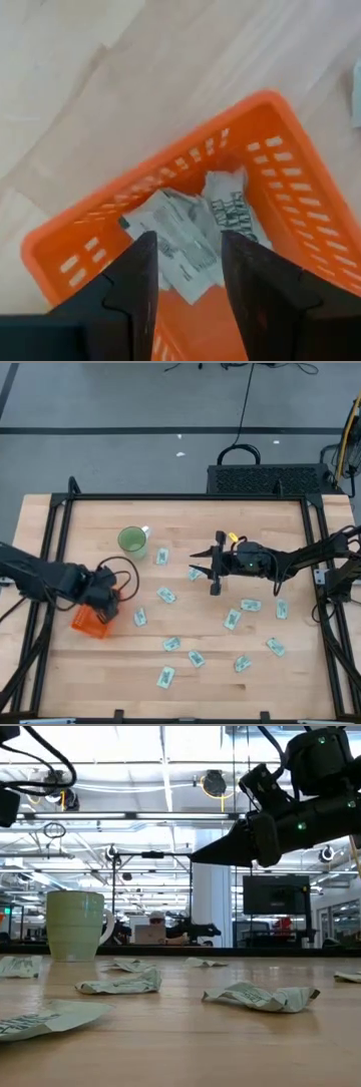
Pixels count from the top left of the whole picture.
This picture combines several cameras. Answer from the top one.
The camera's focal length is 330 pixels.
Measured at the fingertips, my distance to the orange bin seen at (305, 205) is 6 cm.
